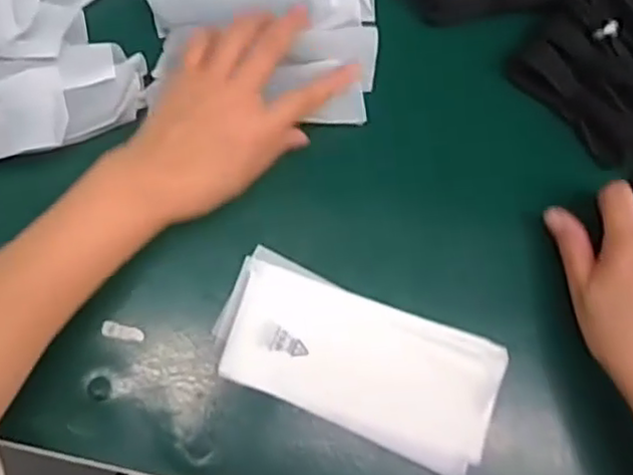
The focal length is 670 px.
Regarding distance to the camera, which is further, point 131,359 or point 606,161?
point 606,161

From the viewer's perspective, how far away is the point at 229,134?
409 millimetres

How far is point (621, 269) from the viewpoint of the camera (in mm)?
436

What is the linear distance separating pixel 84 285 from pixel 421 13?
0.318 metres

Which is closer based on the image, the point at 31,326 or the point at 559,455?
the point at 31,326

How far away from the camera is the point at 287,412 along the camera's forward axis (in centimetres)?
44.1

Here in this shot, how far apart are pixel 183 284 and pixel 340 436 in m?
0.146

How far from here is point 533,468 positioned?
478 mm

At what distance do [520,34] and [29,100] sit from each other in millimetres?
353

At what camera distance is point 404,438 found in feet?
1.475

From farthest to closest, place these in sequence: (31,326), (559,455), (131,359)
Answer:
(559,455)
(131,359)
(31,326)

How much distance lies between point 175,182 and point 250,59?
0.090 m

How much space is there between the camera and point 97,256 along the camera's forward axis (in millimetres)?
404

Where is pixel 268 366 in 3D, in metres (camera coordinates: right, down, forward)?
(-0.034, 0.084, 0.446)

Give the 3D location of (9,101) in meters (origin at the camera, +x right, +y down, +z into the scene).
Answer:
(-0.205, -0.090, 0.424)

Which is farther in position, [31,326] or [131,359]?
[131,359]

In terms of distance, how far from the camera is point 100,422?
436mm

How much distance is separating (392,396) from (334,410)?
4.0cm

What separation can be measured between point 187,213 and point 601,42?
1.042ft

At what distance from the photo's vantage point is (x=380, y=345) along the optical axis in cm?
46.2

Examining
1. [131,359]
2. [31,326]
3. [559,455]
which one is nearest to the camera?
[31,326]

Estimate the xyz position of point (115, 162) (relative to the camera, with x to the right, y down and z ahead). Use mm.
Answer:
(-126, -47, 405)

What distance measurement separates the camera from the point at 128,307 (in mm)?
455
